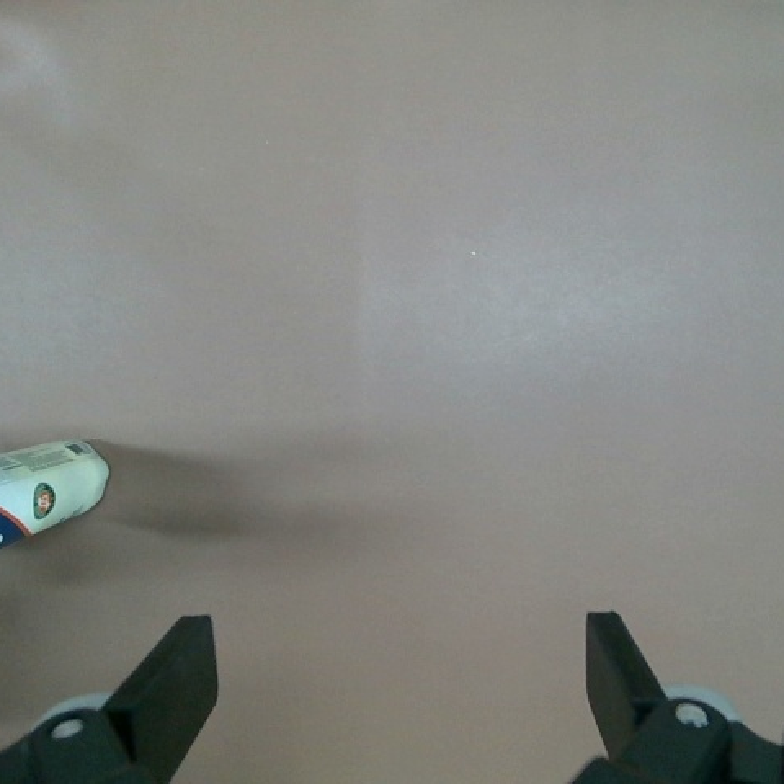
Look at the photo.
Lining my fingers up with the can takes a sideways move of 12 inches to the left.
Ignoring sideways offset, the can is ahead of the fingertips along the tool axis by 12 inches.
